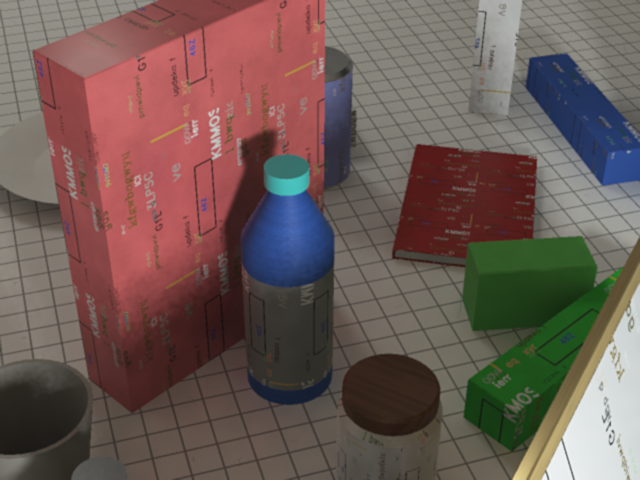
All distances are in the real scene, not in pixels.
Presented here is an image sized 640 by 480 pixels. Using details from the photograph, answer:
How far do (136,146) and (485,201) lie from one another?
1.351 ft

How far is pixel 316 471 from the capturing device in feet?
2.468

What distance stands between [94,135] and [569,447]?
331 millimetres

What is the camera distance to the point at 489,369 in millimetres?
776

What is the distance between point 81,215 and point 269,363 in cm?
17.5

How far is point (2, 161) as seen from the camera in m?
1.033

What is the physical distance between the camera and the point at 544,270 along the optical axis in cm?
83.6

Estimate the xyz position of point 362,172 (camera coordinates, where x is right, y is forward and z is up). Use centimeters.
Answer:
(4.1, 105.0, 6.5)

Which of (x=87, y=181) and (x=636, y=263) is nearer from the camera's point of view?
(x=636, y=263)

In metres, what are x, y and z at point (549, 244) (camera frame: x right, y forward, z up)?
(0.182, 0.860, -0.004)

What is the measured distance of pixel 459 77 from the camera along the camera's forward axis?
1202 mm

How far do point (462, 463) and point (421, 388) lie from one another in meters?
0.113

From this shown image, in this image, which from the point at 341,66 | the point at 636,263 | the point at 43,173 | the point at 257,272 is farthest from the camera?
the point at 43,173

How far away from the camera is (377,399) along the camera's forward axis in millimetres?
666

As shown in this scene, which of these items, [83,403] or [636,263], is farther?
[83,403]

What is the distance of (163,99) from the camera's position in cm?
68.1

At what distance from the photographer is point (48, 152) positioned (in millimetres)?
1068
